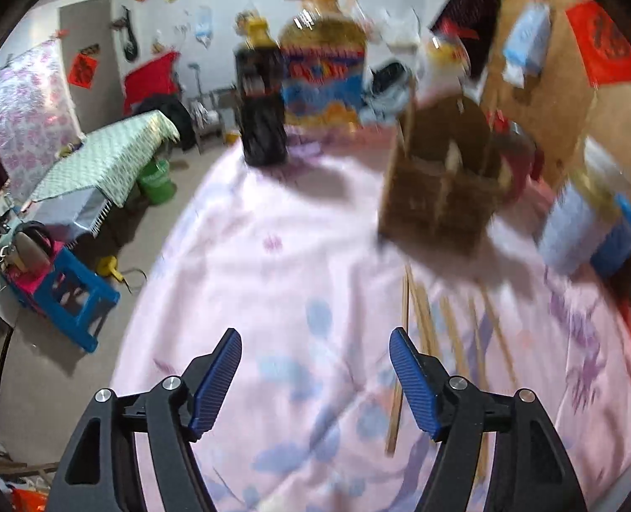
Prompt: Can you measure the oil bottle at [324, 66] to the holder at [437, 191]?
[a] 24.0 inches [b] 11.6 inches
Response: b

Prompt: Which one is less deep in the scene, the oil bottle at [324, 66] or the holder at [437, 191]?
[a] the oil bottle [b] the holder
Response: b

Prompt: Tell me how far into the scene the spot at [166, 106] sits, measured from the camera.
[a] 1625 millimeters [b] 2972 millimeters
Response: a

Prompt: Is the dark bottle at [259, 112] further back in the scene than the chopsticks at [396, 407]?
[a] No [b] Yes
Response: b

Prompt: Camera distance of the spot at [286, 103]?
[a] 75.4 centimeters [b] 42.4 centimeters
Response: b

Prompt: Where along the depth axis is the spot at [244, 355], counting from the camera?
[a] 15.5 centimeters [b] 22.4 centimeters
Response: b

